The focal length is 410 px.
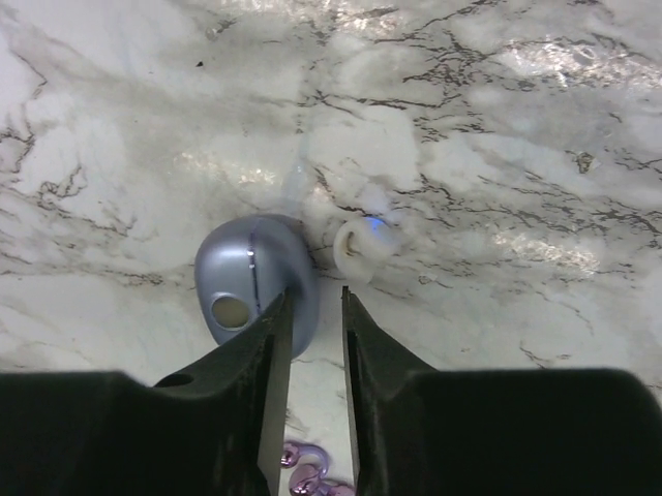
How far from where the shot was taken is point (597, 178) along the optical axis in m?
0.14

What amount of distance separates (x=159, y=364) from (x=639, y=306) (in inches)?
8.82

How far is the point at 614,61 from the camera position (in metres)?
0.12

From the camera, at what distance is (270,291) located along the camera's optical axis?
0.506ft

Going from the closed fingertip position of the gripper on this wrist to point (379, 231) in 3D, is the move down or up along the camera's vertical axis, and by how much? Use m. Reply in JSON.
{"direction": "up", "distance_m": 0.027}

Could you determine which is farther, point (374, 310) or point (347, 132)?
point (374, 310)

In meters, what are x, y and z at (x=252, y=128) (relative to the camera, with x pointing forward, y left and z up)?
(0.155, 0.031, 0.046)

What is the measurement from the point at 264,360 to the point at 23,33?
0.545ft

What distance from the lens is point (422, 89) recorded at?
0.14 metres

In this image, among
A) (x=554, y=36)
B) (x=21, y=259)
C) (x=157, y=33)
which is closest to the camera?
(x=554, y=36)

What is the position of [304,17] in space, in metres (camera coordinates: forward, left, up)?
(0.135, 0.010, 0.078)

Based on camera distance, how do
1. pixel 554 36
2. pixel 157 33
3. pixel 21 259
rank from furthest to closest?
pixel 21 259 > pixel 157 33 > pixel 554 36

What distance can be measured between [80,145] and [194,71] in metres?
0.07

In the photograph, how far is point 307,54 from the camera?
0.459ft

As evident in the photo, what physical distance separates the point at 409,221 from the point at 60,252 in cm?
17.2

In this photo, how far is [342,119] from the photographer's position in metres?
0.15

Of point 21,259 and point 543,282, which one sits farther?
point 21,259

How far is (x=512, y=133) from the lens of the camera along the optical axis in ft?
0.45

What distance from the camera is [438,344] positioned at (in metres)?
0.18

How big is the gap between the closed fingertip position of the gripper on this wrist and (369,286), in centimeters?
3.2

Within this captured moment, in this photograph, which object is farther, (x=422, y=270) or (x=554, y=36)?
(x=422, y=270)

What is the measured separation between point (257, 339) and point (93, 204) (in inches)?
5.18

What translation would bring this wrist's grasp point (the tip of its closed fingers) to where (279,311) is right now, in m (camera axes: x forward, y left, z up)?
(-0.025, 0.010, 0.001)

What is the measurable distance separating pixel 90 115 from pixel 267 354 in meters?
0.14

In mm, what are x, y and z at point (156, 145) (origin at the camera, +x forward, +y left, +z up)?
(166, 73, 43)

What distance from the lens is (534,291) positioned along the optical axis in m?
0.16

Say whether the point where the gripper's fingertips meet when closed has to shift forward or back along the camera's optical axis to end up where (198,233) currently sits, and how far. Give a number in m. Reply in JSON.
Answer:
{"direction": "forward", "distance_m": 0.030}
